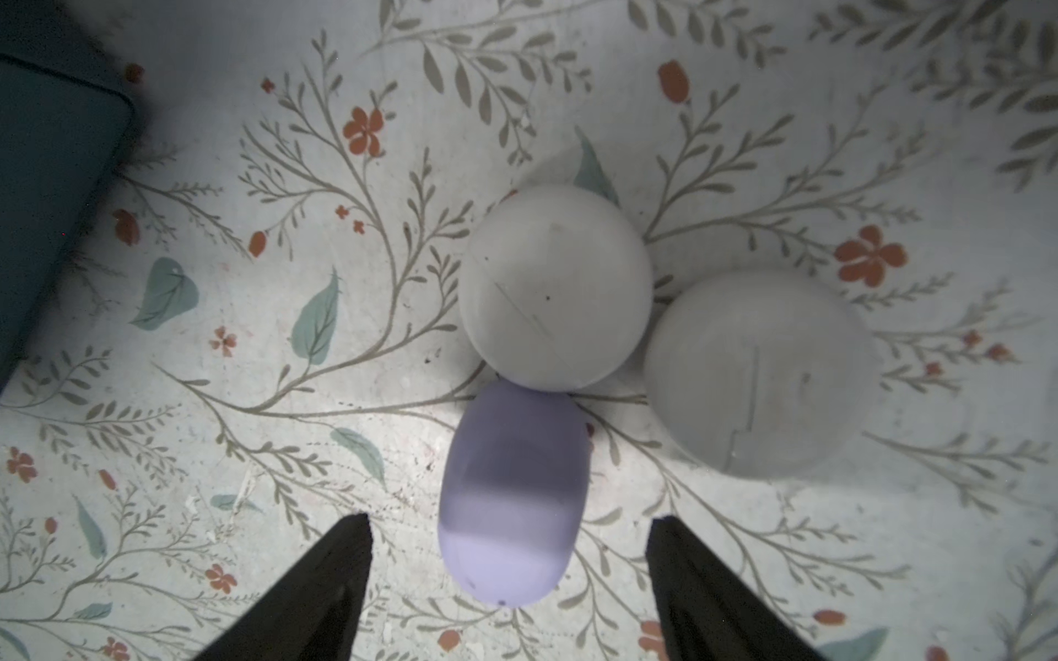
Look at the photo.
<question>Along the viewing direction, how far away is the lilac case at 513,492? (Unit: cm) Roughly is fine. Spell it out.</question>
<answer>nine centimetres</answer>
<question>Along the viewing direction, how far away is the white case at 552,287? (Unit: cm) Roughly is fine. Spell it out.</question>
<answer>nine centimetres</answer>
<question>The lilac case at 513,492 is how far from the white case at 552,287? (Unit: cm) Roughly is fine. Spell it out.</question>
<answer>five centimetres</answer>
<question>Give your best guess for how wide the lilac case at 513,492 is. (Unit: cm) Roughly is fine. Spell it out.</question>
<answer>four centimetres</answer>
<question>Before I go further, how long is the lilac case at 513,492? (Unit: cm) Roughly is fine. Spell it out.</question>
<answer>six centimetres</answer>
